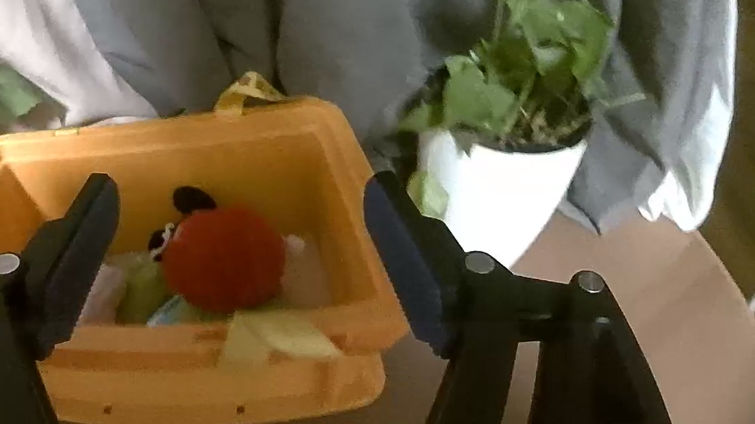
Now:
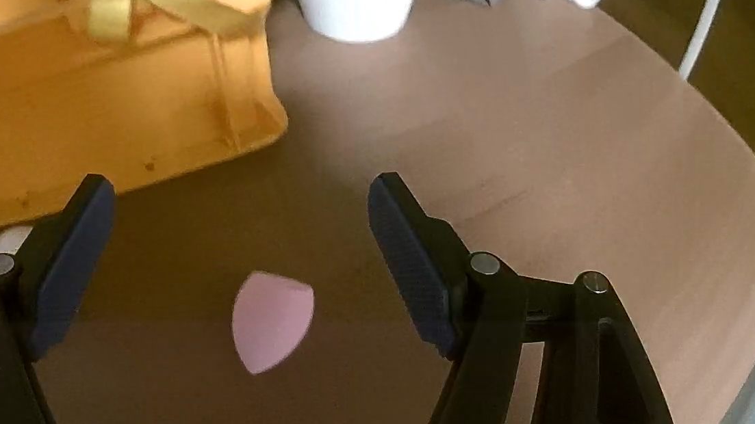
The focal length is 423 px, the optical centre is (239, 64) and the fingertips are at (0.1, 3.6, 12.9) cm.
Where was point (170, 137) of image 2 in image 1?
[265, 383]
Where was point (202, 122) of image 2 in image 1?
[301, 375]
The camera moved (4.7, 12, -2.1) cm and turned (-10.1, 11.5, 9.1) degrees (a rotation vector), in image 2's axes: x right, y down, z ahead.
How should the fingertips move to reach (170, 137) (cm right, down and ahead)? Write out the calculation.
Same point in image 1: (265, 383)
Lens distortion: too large to triangulate
Depth ≈ 26.5 cm
Right of the camera ≈ -4.5 cm
Down from the camera ≈ 4.7 cm
From the fingertips = (right, down, depth) − fingertips = (-4.5, 4.7, 26.5) − (0.1, 3.6, 12.9) = (-4.6, 1.1, 13.6) cm
Between the fingers? no
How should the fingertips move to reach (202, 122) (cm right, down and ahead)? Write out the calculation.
Same point in image 1: (301, 375)
Lens distortion: too large to triangulate
Depth ≈ 26.7 cm
Right of the camera = (x − centre x) × depth / focal length = (202 − 239) × 26.7 / 423 = -2.3 cm
Down from the camera = (y − centre y) × depth / focal length = (122 − 64) × 26.7 / 423 = 3.7 cm
From the fingertips = (right, down, depth) − fingertips = (-2.3, 3.7, 26.7) − (0.1, 3.6, 12.9) = (-2.4, 0.1, 13.8) cm
Between the fingers? no
